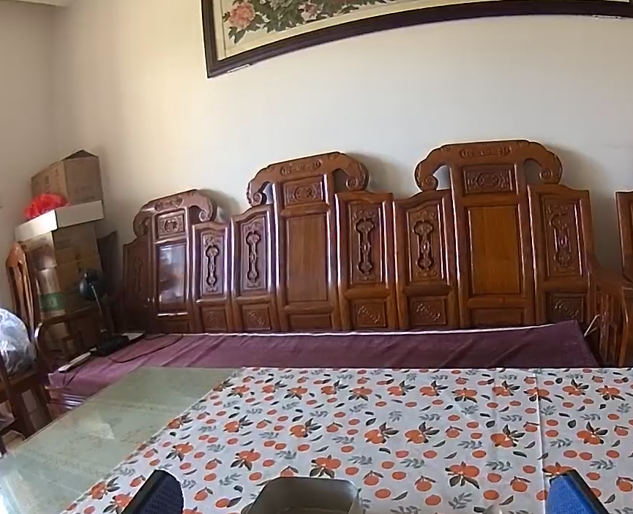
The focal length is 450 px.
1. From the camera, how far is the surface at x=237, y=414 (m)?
0.84 m
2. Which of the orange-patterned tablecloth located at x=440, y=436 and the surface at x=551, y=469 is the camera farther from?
the orange-patterned tablecloth located at x=440, y=436
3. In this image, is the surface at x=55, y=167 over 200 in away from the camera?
no
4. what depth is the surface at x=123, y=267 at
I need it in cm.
221 cm
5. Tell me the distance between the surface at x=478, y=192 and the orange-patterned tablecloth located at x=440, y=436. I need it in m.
1.06 m
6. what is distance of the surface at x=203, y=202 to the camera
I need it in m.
1.99 m
